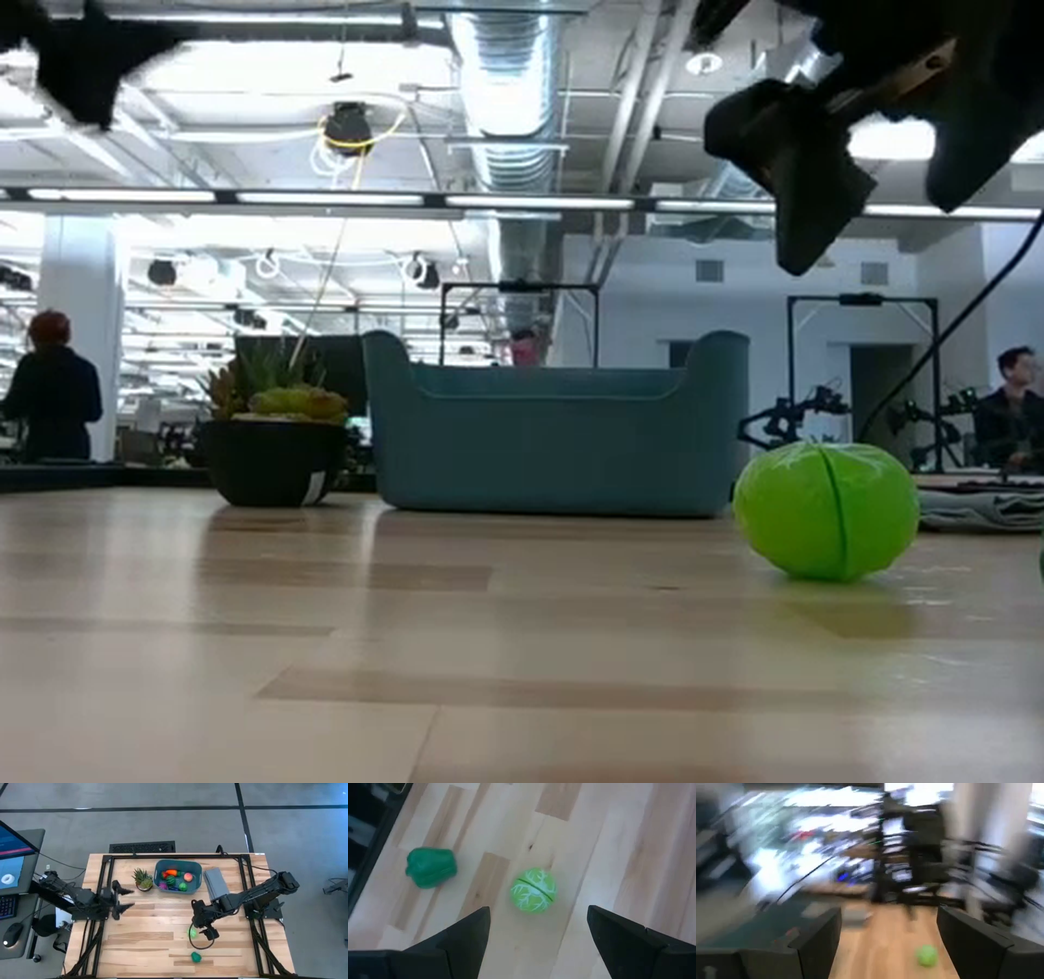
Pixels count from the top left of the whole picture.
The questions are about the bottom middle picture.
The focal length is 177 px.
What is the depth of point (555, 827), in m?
0.229
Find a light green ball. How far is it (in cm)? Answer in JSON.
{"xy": [533, 889], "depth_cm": 17.9}
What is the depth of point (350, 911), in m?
0.238
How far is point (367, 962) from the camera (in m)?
0.036
